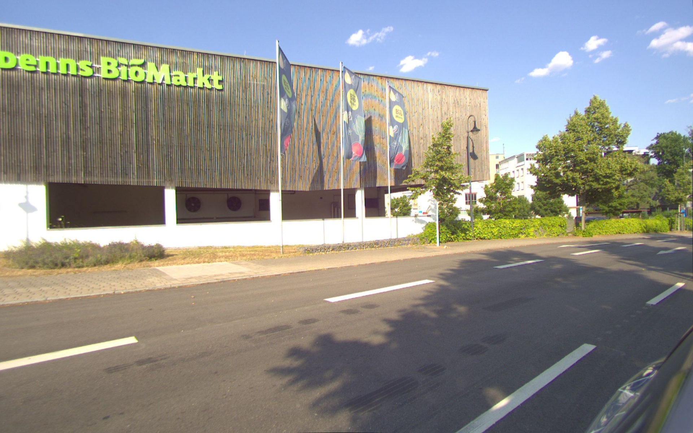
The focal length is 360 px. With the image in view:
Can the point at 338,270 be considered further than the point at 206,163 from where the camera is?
No

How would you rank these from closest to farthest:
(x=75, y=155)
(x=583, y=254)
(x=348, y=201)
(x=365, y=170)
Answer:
(x=583, y=254), (x=75, y=155), (x=365, y=170), (x=348, y=201)

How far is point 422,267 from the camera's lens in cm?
998

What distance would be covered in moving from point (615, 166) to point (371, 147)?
49.8 feet

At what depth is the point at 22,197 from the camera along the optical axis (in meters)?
13.7

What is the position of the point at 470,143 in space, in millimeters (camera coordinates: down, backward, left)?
(-3937, -21367, -7678)

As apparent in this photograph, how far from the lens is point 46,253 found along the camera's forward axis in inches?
378

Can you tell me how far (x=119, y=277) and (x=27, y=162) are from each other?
9308 mm

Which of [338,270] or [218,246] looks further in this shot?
[218,246]

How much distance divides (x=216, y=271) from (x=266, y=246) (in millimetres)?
7450

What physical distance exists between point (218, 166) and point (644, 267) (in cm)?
1557

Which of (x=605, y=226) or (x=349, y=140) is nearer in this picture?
(x=349, y=140)

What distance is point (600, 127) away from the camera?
2399cm

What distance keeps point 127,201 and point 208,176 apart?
7.66 m

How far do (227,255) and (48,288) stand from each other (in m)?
5.77

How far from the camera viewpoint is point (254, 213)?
22216 mm

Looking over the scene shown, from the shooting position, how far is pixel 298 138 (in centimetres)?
1749

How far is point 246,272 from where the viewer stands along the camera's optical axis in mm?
8884

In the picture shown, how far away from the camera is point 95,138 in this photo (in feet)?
47.3

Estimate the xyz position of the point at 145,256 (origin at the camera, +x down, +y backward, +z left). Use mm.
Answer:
(1303, -11102, 6084)

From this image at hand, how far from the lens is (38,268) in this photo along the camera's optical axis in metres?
9.39

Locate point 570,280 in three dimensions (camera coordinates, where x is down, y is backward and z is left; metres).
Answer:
(1.43, -7.77, -4.96)

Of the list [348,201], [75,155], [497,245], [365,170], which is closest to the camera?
[75,155]
